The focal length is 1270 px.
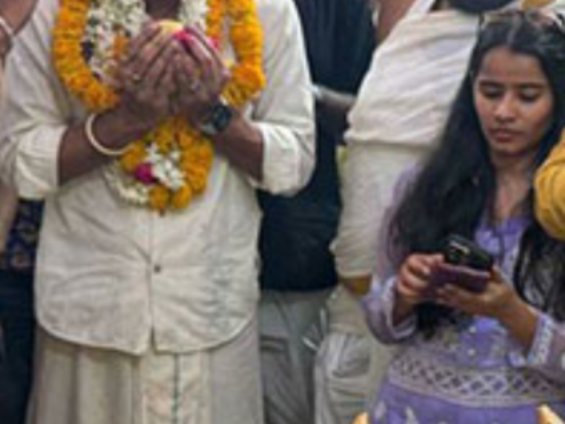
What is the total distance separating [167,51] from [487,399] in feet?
3.28

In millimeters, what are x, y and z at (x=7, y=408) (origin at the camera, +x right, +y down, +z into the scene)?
(-725, 519, 3297)

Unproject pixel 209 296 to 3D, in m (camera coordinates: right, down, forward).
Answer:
(-0.17, 0.20, 2.95)

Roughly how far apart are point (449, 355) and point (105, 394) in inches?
31.5

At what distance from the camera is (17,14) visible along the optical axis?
7.89ft

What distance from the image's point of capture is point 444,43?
10.7ft

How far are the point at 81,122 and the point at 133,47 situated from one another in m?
0.24

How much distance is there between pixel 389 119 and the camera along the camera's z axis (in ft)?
10.5

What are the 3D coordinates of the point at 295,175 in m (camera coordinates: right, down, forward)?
(0.03, -0.09, 3.01)

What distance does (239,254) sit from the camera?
3023mm

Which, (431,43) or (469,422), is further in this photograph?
(431,43)

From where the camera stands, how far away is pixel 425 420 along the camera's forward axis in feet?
9.10

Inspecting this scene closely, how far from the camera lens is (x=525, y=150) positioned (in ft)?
9.58

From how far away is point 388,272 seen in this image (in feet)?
9.65

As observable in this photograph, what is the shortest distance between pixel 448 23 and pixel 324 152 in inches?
19.7

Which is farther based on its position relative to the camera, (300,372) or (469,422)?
(300,372)

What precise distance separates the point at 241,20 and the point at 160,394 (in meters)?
0.90

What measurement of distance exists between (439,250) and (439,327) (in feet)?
0.56

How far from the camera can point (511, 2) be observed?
331 cm

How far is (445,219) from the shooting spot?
9.43 ft
